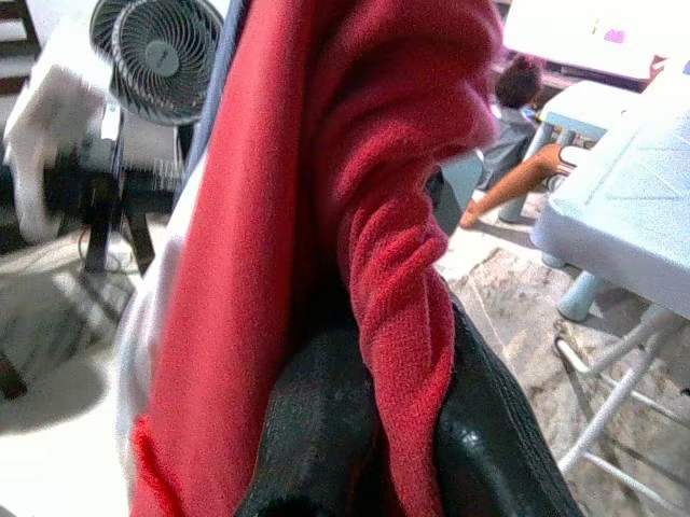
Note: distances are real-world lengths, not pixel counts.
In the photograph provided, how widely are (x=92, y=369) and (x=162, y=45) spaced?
0.74 meters

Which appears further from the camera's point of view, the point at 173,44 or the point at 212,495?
the point at 173,44

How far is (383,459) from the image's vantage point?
5.6 centimetres

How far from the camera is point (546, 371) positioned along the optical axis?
112.2 centimetres

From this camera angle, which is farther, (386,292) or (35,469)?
(35,469)

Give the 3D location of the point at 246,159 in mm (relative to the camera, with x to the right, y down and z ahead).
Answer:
(-15, -14, 68)

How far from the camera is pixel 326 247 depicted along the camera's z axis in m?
0.07

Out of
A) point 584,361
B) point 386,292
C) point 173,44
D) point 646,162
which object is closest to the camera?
point 386,292

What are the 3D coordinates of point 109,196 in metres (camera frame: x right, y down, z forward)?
(-0.134, -0.032, 0.248)

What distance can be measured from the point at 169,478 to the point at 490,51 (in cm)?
10.5

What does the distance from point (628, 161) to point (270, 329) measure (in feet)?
1.67

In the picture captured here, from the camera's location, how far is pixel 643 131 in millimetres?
535

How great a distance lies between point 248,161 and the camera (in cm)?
6.8

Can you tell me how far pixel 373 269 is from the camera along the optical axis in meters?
0.06

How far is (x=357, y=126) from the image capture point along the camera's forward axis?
0.216 ft

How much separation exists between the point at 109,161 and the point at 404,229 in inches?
9.09

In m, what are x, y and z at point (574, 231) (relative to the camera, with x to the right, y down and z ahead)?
(0.195, -0.018, 0.372)

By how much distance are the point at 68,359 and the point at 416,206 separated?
1.23 m

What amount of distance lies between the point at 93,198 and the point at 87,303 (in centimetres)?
111.6

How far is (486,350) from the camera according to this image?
0.06 m

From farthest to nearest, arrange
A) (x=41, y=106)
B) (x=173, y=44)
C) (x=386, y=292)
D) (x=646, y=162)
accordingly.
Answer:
(x=173, y=44) > (x=646, y=162) > (x=41, y=106) > (x=386, y=292)

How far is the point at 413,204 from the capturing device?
63 millimetres
